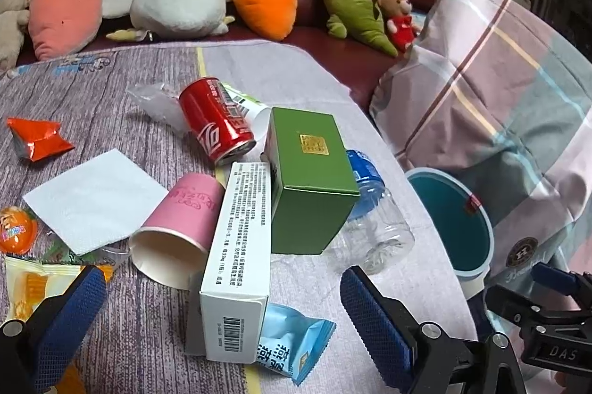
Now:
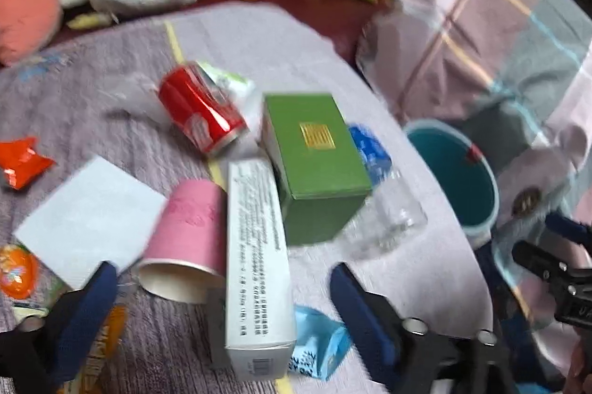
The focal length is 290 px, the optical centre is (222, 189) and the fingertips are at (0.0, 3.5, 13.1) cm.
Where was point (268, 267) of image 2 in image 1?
[252, 236]
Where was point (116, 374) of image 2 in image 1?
[88, 342]
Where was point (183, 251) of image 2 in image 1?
[176, 225]
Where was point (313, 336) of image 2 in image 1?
[290, 333]
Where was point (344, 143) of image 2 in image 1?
[338, 154]
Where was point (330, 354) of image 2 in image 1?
[304, 350]
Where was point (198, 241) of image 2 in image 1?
[192, 220]
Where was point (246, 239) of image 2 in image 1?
[236, 214]
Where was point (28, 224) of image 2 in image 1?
[37, 191]
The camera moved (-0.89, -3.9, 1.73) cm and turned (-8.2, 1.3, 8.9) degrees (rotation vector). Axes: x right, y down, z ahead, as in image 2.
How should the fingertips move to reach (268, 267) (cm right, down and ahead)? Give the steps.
In image 1: (252, 236)
Lens distortion: small
Corrected for the turn = (252, 236) rotated by (8.2, -1.3, -8.9) degrees = (249, 190)
Parallax in y = 190 - 267 = -77 px
Pixels from centre = 190 - 189 = 1 px
Depth = (focal length × move down - pixels from centre × move ahead) / parallax = (290 × (-3.9) - 1 × 1.73) / (-77) = (-1131 - 1.73) / (-77) = -1132.73 / (-77) = 14.7 cm
Right of the camera ≈ 2.4 cm
Down from the camera ≈ 4.1 cm
Offset = (right, down, depth) - fingertips = (2.4, 4.1, 14.7) - (0.0, 3.5, 13.1) = (2.4, 0.6, 1.6) cm
Between the fingers? maybe
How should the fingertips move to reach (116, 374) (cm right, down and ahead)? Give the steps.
In image 1: (88, 342)
Lens distortion: too large to triangulate
Depth by eye ≈ 18.7 cm
Right of the camera ≈ -8.4 cm
Down from the camera ≈ 14.8 cm
Offset = (right, down, depth) - fingertips = (-8.4, 14.8, 18.7) - (0.0, 3.5, 13.1) = (-8.4, 11.3, 5.6) cm
Between the fingers? no
